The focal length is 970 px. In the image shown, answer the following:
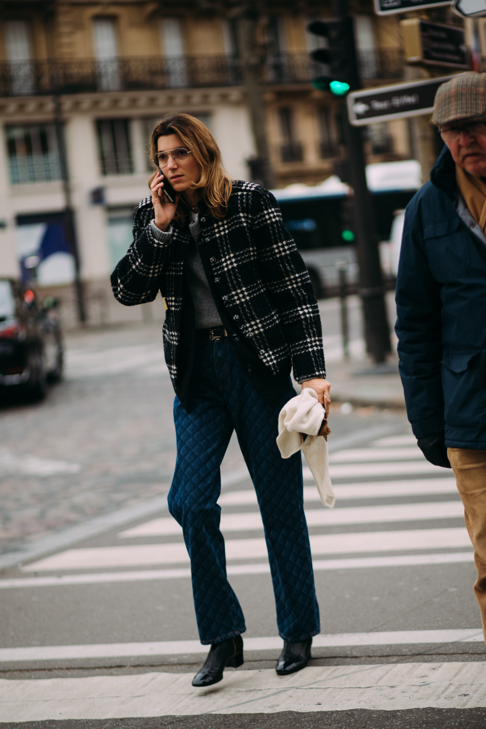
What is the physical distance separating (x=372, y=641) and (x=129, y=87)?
125 ft

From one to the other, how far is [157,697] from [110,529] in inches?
114

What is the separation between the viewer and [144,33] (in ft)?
134

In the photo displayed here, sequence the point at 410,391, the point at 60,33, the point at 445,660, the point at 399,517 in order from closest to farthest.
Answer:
1. the point at 410,391
2. the point at 445,660
3. the point at 399,517
4. the point at 60,33

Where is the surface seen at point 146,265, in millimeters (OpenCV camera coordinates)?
(-332, -341, 3340)

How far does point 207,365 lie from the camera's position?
3430 mm

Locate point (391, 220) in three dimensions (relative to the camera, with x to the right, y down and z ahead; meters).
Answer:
(4.69, -4.58, 30.84)

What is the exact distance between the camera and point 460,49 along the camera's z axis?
284 inches

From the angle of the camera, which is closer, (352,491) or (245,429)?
(245,429)

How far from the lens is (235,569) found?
5.06m

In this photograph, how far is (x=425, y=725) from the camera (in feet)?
9.59

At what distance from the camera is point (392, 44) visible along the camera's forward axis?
4688 cm

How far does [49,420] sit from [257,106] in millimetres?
17844

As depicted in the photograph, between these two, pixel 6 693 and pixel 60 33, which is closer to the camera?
pixel 6 693

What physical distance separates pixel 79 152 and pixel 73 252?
284 inches

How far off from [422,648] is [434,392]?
1.22m

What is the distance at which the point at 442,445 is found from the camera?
293 centimetres

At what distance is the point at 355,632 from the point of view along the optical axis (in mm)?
3916

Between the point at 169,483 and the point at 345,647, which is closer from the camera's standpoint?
the point at 345,647

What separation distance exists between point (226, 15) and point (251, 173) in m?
7.27

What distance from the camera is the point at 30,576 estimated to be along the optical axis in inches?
211

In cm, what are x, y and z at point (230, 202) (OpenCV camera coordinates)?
(-4, -56, 338)

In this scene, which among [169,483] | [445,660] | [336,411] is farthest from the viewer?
[336,411]
